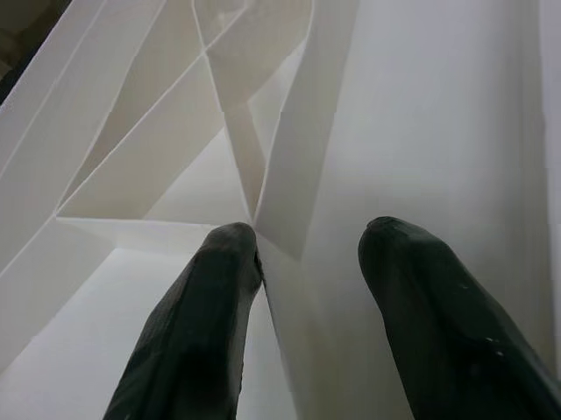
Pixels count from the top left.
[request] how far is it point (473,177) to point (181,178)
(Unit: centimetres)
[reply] 13.8 centimetres
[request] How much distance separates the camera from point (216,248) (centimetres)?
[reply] 7.7 centimetres
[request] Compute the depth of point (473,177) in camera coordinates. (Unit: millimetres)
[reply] 123 millimetres
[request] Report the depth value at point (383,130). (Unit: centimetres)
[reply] 14.9 centimetres
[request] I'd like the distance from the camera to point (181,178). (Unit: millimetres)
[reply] 191 millimetres
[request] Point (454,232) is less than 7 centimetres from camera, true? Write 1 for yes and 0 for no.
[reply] 0
